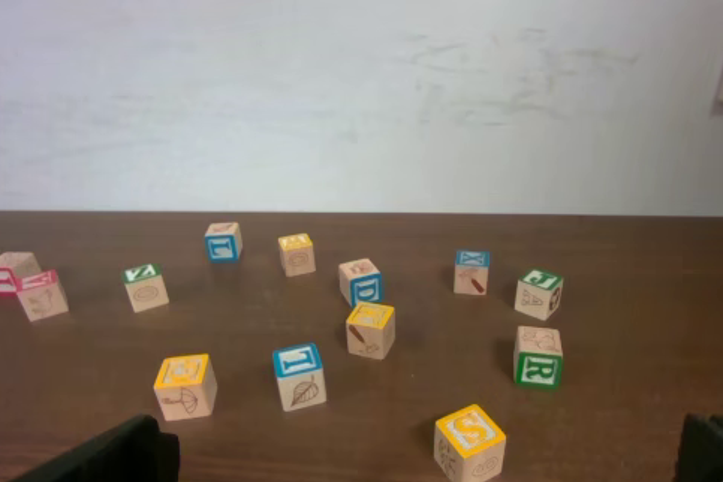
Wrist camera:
If a gripper meant to grasp the leftmost of the W-sided cube at column 297, row 364 or the green R-sided cube at column 536, row 360 in the image slipped onto the other one, which did it end up grasping?
A. the green R-sided cube
B. the W-sided cube
A
If the green R-sided cube at column 536, row 360 should be pushed away from the W-sided cube at column 297, row 364, do the fingers go on its left or right side in the camera image?
A. right
B. left
B
